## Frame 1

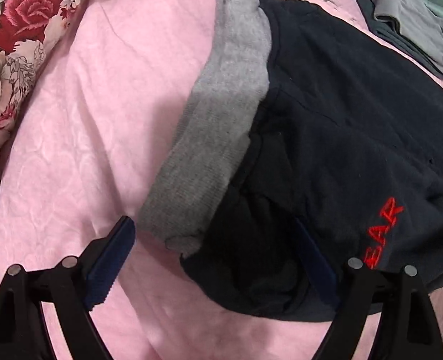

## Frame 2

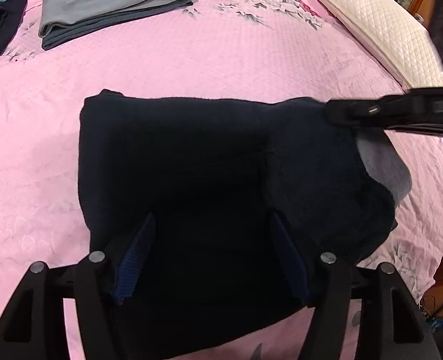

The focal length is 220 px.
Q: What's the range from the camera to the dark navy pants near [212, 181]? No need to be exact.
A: 13 cm.
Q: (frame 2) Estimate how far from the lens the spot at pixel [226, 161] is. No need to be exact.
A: 13 cm.
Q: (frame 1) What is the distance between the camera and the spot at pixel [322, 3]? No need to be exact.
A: 21 cm.
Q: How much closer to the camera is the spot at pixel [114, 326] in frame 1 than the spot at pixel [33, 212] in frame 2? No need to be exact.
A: 3 cm.
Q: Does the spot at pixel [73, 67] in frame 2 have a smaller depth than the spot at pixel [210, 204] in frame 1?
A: No.
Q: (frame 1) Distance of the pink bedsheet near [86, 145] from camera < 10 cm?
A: No.
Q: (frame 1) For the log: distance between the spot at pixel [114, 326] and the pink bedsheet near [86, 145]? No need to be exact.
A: 12 cm.
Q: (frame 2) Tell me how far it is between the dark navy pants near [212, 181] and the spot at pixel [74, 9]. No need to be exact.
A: 32 cm.
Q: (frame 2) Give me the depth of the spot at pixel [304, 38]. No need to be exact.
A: 29 cm.
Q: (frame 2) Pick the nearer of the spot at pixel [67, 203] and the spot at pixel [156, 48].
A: The spot at pixel [67, 203].
